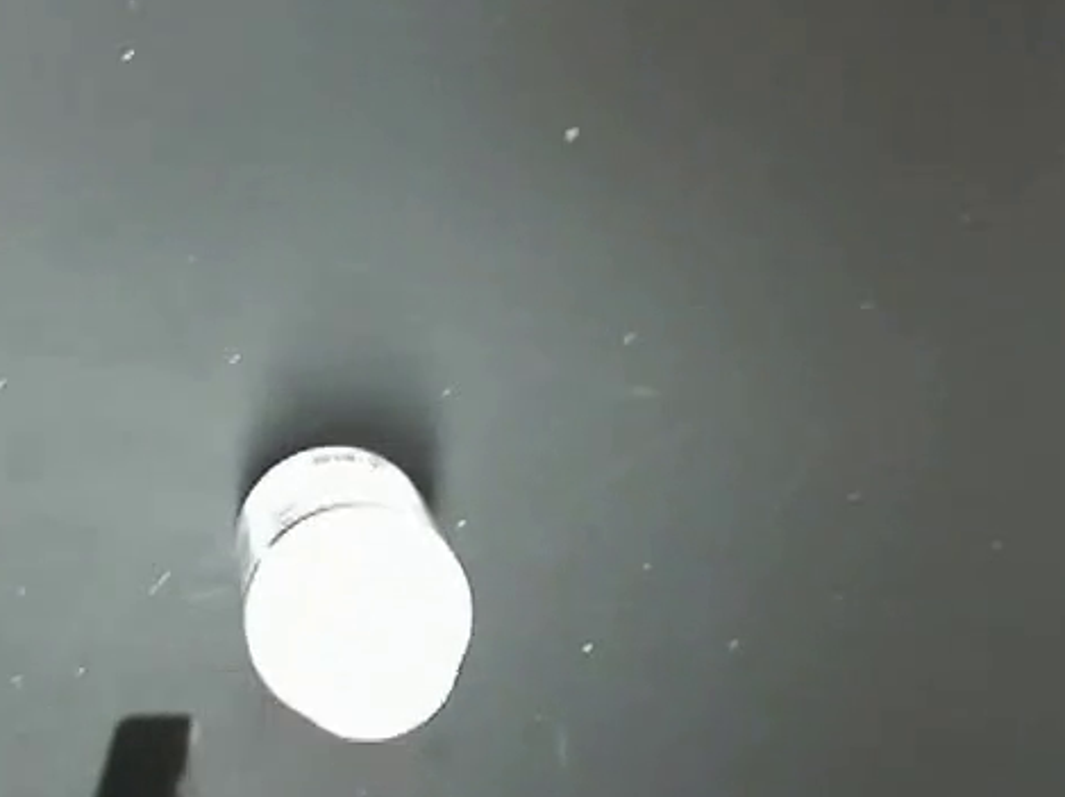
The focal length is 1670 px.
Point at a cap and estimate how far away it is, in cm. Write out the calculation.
Position in the image: (362, 627)
Edges: (358, 505), (358, 741)
Size in pixels = 741 − 505 = 236 px
Actual size ≈ 5.8 cm
Depth = focal length × actual size ÷ size in pixels = 1670 × 5.8 ÷ 236 = 41.0 cm
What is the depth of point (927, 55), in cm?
45.9
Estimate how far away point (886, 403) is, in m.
0.490
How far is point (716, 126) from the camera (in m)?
0.459
